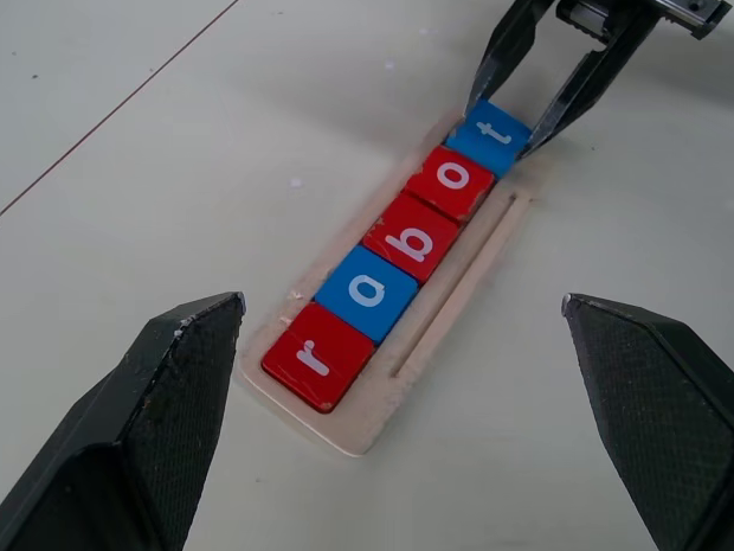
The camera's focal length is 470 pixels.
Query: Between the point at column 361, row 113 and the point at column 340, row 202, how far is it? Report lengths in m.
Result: Measured point to point, the point at column 340, row 202 and the point at column 361, row 113 are 0.053 m apart.
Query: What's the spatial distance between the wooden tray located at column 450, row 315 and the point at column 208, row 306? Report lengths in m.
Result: The straight-line distance between the wooden tray located at column 450, row 315 and the point at column 208, row 306 is 0.122 m.
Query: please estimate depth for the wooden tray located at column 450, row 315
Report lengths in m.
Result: The distance from the camera to the wooden tray located at column 450, row 315 is 0.189 m.
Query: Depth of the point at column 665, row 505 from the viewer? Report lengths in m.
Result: The z-distance from the camera to the point at column 665, row 505 is 0.071 m.
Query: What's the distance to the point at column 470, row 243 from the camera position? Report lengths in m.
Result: The distance from the camera to the point at column 470, row 243 is 0.202 m.
